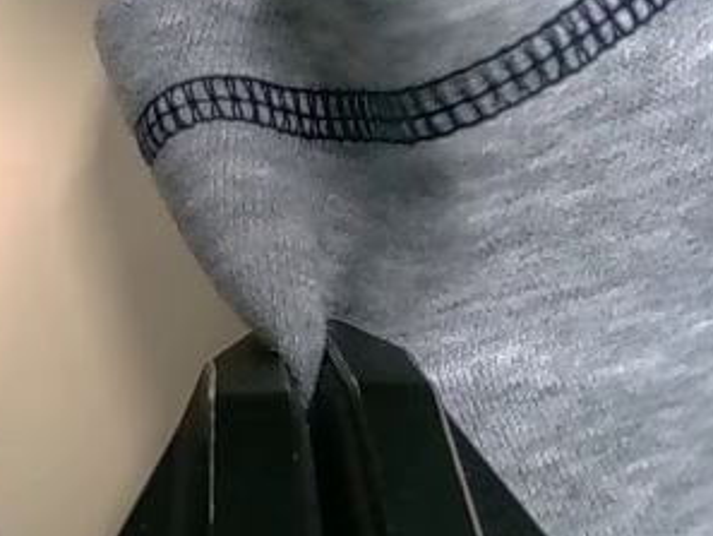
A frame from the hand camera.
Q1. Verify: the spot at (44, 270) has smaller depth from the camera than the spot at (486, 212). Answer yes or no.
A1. No

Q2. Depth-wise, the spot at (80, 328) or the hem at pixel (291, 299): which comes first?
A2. hem at pixel (291, 299)

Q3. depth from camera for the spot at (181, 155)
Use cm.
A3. 8.9

